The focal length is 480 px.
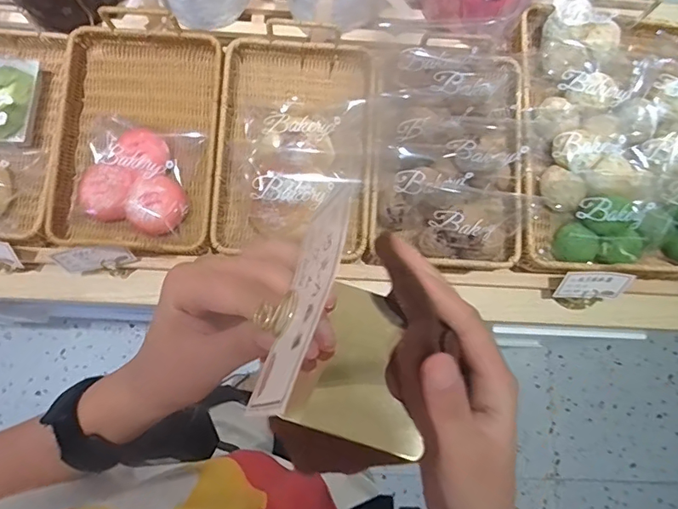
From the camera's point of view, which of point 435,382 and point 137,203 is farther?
point 137,203

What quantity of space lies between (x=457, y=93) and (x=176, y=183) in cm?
38.3

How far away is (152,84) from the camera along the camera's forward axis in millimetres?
687

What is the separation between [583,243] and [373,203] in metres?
0.28

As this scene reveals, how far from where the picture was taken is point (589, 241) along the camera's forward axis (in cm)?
63.8

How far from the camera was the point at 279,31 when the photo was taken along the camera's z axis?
712mm

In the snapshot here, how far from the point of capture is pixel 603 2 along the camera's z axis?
0.69 m

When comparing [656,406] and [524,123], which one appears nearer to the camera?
[524,123]

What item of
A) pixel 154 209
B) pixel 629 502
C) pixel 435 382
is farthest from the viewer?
pixel 629 502

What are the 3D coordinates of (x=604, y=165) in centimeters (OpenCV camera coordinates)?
(35.1, -11.8, 63.9)

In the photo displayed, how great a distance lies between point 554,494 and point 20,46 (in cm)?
164.2

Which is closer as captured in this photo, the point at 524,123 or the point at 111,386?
the point at 111,386

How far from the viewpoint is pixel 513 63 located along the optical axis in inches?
26.28

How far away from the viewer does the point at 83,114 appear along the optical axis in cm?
67.4

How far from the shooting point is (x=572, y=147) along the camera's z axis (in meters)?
0.63

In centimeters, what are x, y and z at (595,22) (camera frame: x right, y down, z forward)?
(36.0, -32.5, 67.7)

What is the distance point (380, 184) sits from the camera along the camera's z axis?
628 mm

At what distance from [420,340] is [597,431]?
5.094ft

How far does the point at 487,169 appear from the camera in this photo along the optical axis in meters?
0.62

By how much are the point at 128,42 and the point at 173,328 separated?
61.1cm

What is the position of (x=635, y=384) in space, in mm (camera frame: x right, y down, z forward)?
(943, 412, 1535)

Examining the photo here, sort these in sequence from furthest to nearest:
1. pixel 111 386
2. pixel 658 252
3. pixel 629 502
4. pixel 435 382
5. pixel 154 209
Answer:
pixel 629 502, pixel 658 252, pixel 154 209, pixel 111 386, pixel 435 382

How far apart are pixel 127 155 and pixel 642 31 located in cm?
77.6
